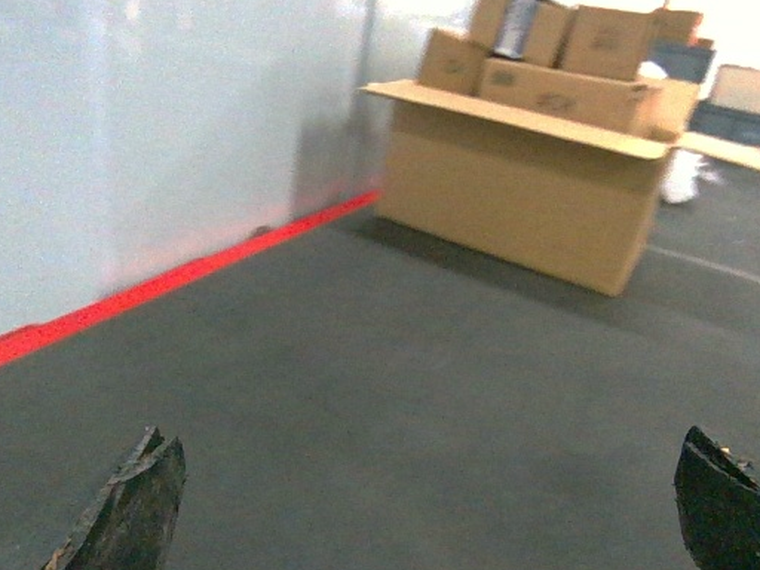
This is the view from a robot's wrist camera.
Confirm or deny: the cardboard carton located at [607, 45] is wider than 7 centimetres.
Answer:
Yes.
